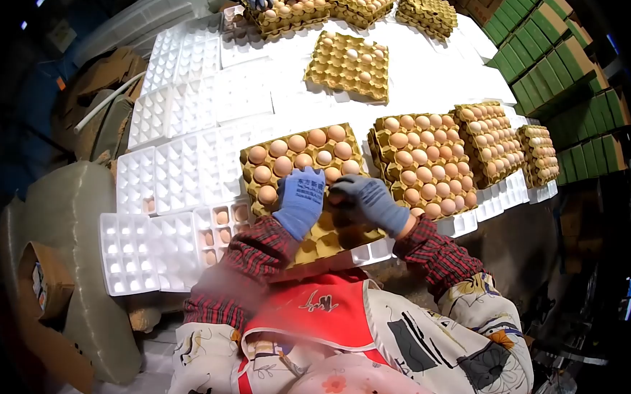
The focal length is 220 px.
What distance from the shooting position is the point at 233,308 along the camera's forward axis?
11.61 inches

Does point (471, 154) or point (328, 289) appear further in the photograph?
point (471, 154)

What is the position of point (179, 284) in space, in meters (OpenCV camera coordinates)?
(-0.419, 0.271, 0.548)

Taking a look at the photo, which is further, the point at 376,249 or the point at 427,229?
the point at 376,249

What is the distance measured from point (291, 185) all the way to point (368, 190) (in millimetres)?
138

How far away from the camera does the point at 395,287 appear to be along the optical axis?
142.2cm

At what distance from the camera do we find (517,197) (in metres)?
0.675

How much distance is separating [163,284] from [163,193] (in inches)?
11.65

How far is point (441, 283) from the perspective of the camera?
341 millimetres

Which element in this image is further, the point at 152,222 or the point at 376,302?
the point at 152,222

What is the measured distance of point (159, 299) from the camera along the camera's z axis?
0.651 m

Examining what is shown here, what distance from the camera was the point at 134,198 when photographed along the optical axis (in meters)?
0.579

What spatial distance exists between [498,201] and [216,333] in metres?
0.980

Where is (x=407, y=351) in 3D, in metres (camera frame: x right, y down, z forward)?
(0.103, 0.171, 0.185)

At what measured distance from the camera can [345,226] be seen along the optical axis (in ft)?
1.587

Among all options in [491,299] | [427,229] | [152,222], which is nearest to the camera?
[491,299]

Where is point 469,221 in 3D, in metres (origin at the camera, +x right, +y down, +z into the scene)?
(0.537, 0.084, 0.635)

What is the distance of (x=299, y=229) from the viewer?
14.29 inches

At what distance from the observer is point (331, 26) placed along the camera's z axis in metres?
0.732

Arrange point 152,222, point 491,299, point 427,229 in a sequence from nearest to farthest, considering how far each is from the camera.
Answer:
1. point 491,299
2. point 427,229
3. point 152,222

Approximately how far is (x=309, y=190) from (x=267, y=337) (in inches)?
9.69

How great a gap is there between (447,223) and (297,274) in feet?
1.737

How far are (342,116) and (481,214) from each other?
0.616 m
